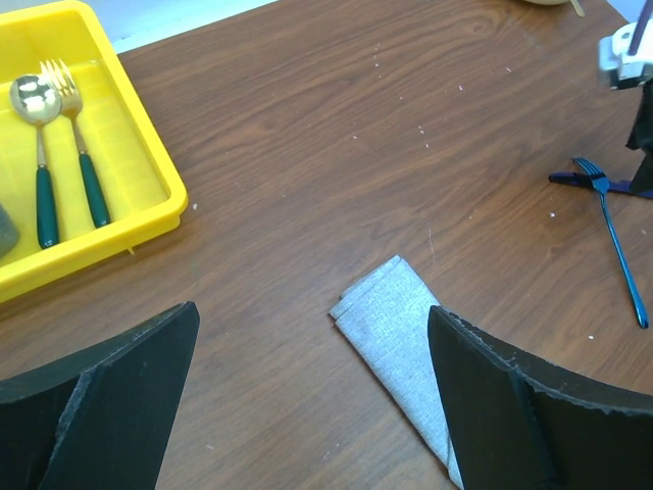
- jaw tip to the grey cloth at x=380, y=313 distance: 21.3 centimetres
